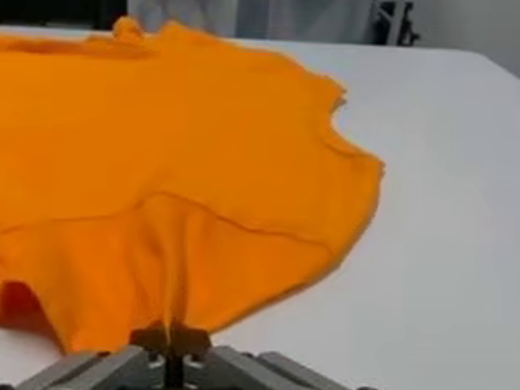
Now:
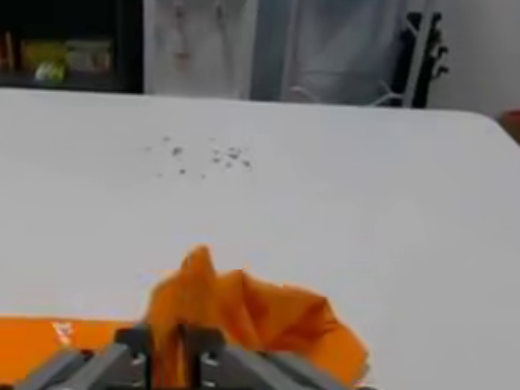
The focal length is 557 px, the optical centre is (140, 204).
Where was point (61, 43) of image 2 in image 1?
[42, 24]
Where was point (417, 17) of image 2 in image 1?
[391, 6]
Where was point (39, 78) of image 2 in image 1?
hidden
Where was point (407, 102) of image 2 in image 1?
hidden
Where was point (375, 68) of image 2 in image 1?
hidden
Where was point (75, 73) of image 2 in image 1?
hidden
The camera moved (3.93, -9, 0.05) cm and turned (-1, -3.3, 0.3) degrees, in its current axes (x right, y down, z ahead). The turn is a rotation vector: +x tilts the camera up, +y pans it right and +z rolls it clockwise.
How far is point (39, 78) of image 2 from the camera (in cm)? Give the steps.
Match in image 1: hidden, so can't triangulate
Estimated depth ≈ 175.3 cm
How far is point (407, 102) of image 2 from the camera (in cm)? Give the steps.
Match in image 1: hidden, so can't triangulate
Estimated depth ≈ 151.8 cm
